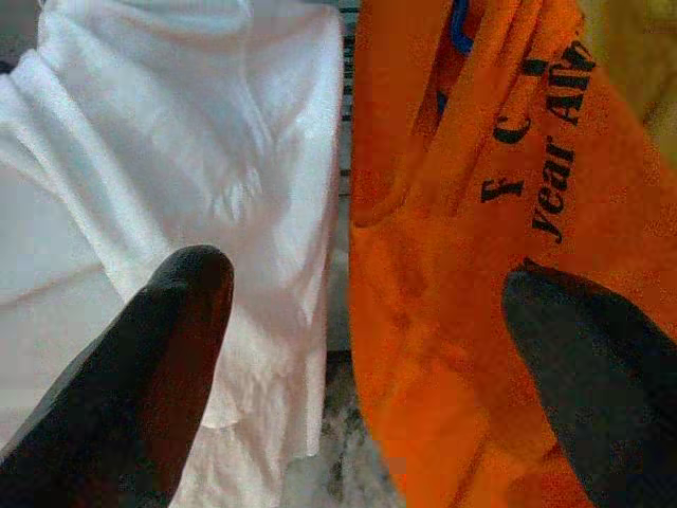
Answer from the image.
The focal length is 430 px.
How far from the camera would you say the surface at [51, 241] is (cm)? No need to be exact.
22 cm

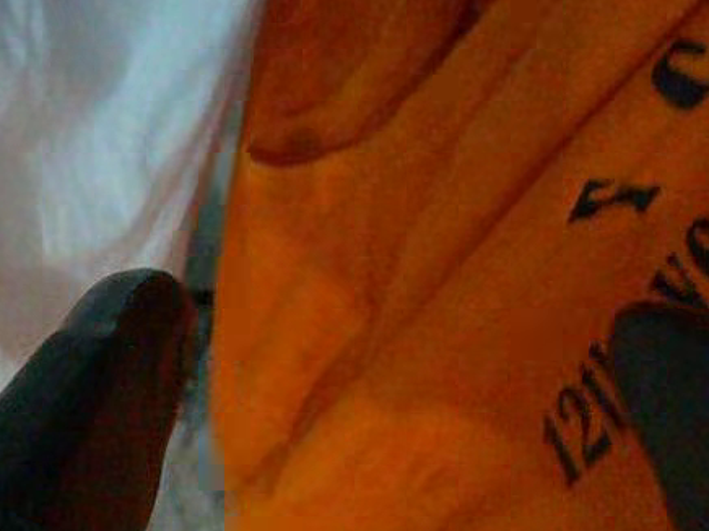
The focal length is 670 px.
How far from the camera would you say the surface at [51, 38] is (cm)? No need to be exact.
17 cm

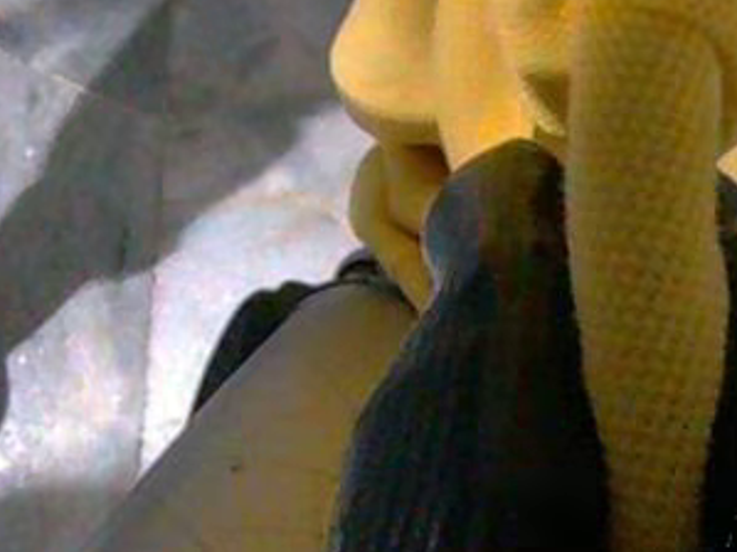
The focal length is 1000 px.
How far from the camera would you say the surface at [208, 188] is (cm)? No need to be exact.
62 cm

